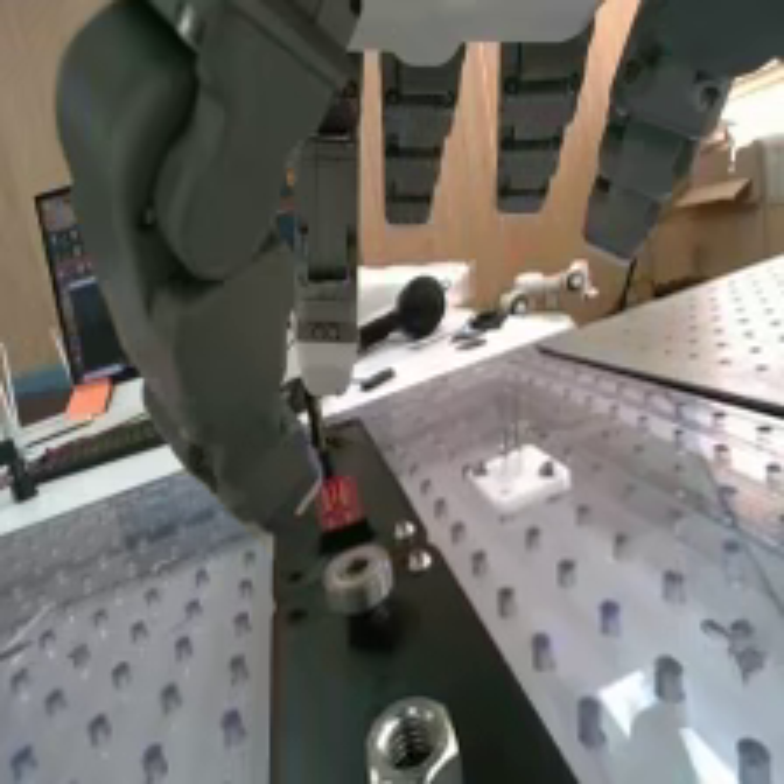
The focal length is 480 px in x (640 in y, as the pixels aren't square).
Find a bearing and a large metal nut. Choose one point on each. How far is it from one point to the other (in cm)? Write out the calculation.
Bearing: pixel (358, 579), depth ≈ 15.9 cm
Large metal nut: pixel (414, 743), depth ≈ 10.4 cm
Difference in the image plane ≈ 2.0 cm
Depth difference = 15.9 - 10.4 = 5.5 cm
Distance = √(difference in the image plane² + depth difference²) = √(2.0² + 5.5²) = 5.9 cm
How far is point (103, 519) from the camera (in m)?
0.353
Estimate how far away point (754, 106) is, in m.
2.585
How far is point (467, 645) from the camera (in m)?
0.145
